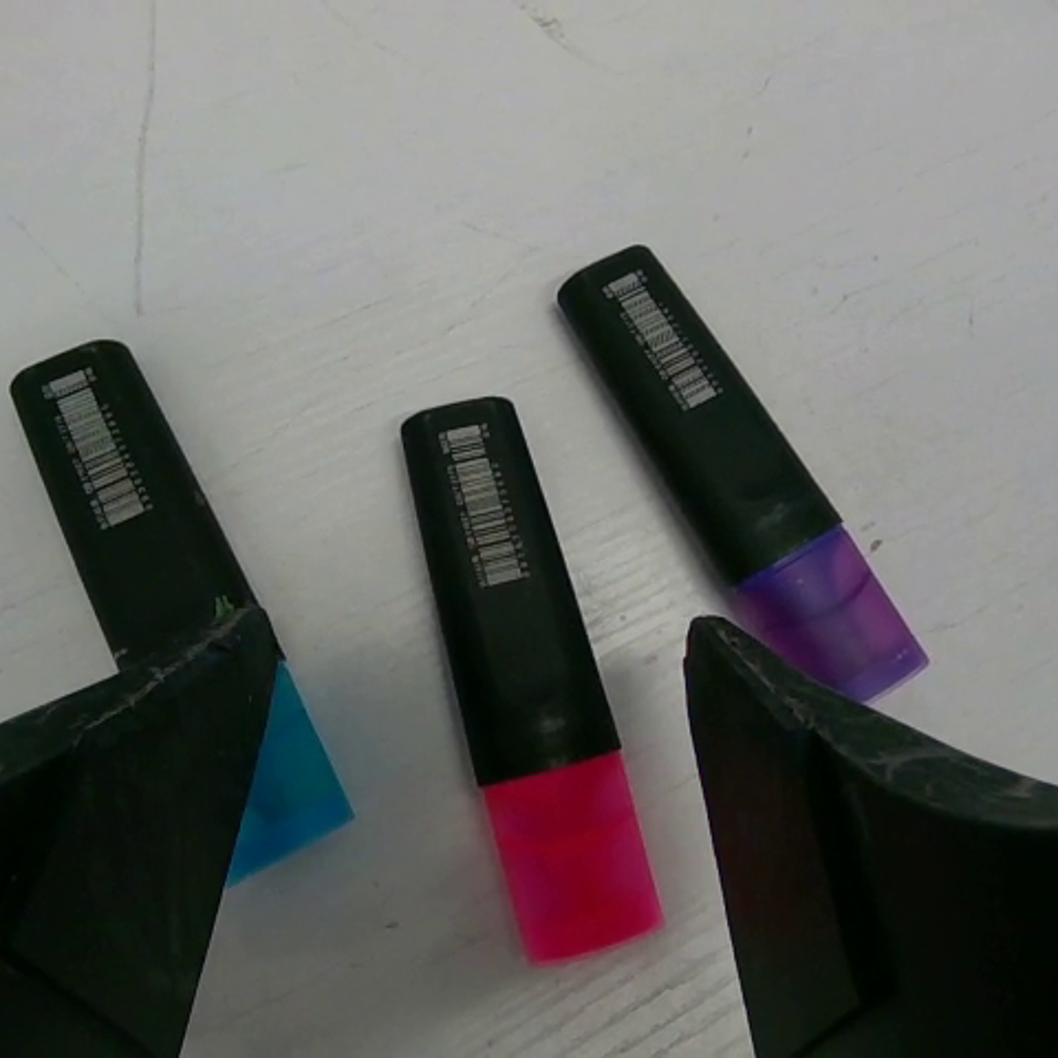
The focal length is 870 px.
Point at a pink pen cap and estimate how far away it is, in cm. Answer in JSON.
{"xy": [538, 726], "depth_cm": 15.5}
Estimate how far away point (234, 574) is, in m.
0.160
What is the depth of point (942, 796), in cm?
7.1
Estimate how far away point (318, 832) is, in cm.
14.9
